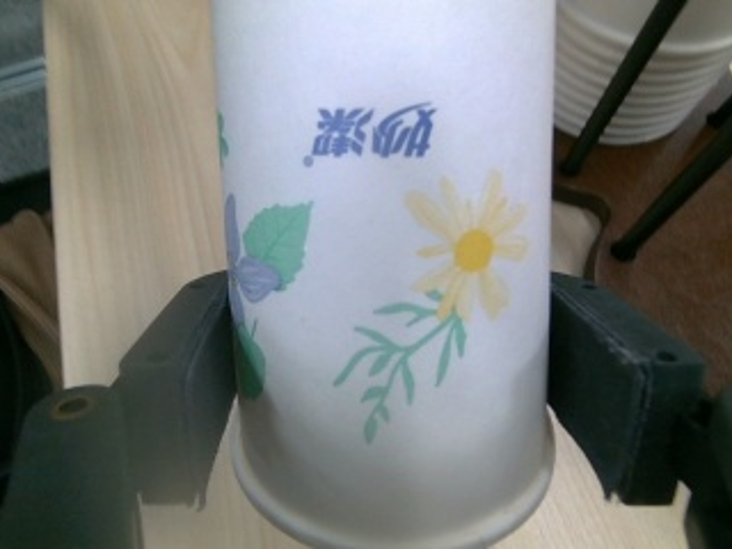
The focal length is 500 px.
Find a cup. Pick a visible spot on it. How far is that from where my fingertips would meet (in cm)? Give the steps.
Where the fingertips would meet: at (383, 303), depth ~ 11.2 cm
Cup: at (383, 97), depth ~ 5.4 cm
Ahead = object depth - fingertip depth = 5.4 - 11.2 = -5.8 cm
Right of the fingertips ~ -0.5 cm
Down from the fingertips ~ -2.6 cm
Total distance = sqrt(ahead**2 + right**2 + down**2) = sqrt((-5.8)**2 + (-0.5)**2 + (-2.6)**2) = 6.4 cm
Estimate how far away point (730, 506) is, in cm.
5.5
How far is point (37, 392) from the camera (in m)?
0.250
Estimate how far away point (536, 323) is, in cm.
6.7
